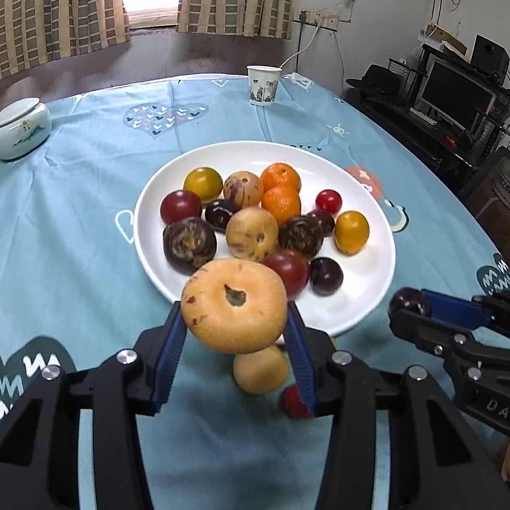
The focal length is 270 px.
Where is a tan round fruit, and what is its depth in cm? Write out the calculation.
Position in the image: (232, 301)
Edges: (181, 306), (286, 306)
Apparent span = 286 - 181 = 105 px
Physical span ≈ 4.4 cm
Distance = focal length × physical span / apparent span = 270 × 4.4 / 105 = 11.3 cm
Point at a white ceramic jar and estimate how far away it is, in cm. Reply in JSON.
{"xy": [21, 126], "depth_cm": 31.9}
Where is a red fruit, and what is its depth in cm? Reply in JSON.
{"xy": [328, 200], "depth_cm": 26.9}
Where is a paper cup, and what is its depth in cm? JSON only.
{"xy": [263, 79], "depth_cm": 46.2}
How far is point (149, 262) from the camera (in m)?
0.197
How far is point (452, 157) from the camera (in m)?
0.715
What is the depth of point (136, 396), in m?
0.064
